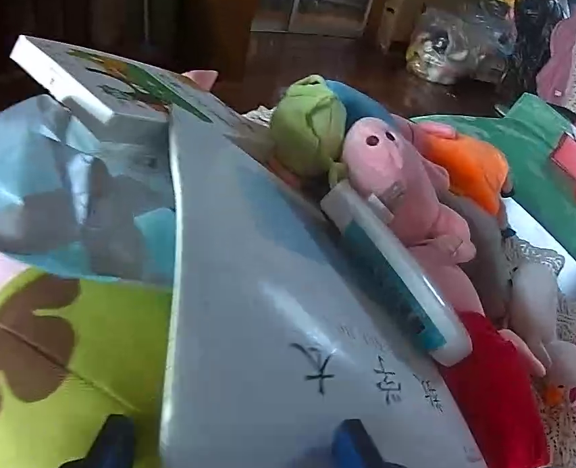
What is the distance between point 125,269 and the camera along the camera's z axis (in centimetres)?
12.6

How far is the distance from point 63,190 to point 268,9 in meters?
3.076

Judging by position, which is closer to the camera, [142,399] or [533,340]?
[142,399]

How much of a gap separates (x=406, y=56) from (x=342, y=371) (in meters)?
3.305

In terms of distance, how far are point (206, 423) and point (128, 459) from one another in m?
0.025

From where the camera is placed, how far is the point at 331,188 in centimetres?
27.2

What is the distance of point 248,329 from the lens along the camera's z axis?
118 millimetres

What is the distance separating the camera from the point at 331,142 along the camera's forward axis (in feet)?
0.941

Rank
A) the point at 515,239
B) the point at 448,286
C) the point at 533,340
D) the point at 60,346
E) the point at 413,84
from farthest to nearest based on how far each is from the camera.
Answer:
the point at 413,84
the point at 515,239
the point at 533,340
the point at 448,286
the point at 60,346

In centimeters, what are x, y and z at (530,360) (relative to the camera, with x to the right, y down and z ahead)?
(17.3, 7.8, 24.6)

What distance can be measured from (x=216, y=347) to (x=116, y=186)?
78mm

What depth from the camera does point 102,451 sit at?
3.21 inches

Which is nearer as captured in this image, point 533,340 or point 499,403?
point 499,403

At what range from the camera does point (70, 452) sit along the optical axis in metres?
0.100

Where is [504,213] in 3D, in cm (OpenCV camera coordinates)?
(26.0, -3.6, 45.3)

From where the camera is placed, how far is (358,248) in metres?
0.228

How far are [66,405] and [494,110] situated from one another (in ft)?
11.267

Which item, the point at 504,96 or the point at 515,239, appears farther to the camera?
the point at 504,96

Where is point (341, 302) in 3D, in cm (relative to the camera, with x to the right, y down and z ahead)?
(2.2, 2.8, 16.9)

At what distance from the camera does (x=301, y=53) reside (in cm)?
256.9

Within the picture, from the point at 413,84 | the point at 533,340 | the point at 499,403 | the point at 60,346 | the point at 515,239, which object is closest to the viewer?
the point at 60,346

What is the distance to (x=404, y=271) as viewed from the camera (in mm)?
209

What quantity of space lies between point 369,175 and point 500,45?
363.4 cm
